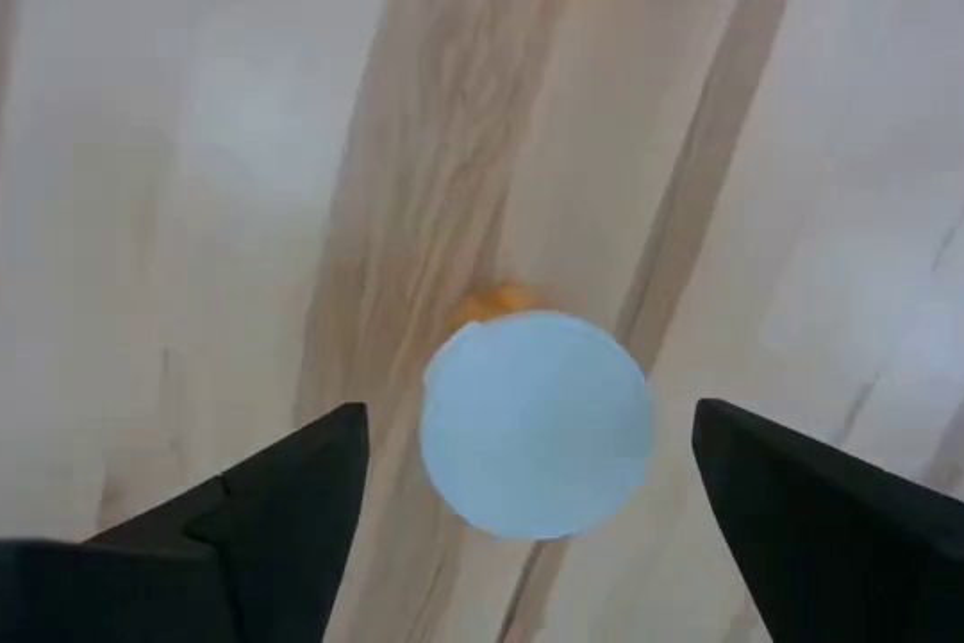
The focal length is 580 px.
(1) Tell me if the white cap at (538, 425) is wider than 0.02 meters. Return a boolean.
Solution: true
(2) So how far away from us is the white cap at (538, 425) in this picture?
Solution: Estimated at 4.5 inches.
